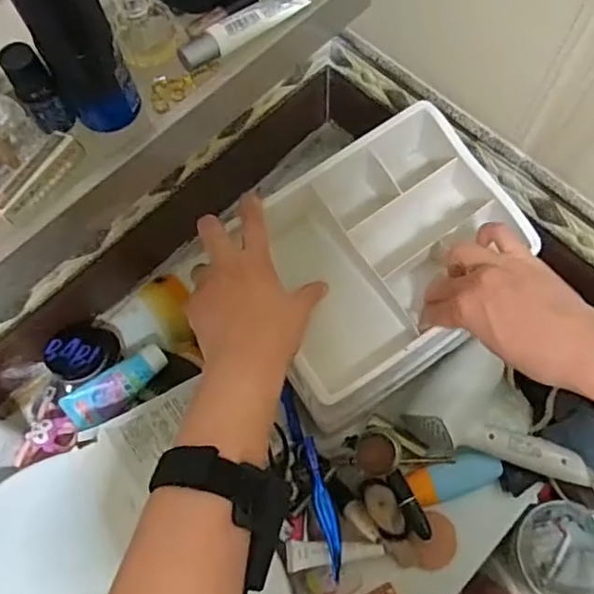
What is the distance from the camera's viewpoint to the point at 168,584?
0.310m

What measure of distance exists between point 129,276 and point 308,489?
344 millimetres

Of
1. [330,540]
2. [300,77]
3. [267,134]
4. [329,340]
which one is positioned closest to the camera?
[329,340]

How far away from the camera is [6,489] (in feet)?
1.991

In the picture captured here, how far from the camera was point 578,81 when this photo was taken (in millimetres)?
461

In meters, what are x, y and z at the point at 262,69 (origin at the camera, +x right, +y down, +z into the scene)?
(-0.038, -0.253, 0.646)

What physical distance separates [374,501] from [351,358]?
20.9cm

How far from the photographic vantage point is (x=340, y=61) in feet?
2.250

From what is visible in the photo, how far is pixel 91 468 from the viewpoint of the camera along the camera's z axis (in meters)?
0.618

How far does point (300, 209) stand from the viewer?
20.03 inches

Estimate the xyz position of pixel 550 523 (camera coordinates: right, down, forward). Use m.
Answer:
(0.531, 0.471, 1.248)

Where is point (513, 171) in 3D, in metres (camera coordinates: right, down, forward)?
(0.227, -0.131, 0.604)

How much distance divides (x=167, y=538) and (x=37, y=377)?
0.461m

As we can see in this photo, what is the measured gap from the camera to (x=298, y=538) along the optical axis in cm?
62.7

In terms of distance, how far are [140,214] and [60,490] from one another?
0.294 meters

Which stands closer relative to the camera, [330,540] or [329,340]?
[329,340]

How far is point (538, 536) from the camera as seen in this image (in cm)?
124.8

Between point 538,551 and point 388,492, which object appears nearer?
point 388,492

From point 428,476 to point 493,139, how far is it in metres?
0.366

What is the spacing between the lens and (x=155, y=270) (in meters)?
0.762

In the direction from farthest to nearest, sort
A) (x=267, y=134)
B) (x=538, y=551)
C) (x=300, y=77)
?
(x=538, y=551)
(x=267, y=134)
(x=300, y=77)

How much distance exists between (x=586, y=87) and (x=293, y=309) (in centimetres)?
29.6

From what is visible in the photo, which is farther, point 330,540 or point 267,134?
point 267,134
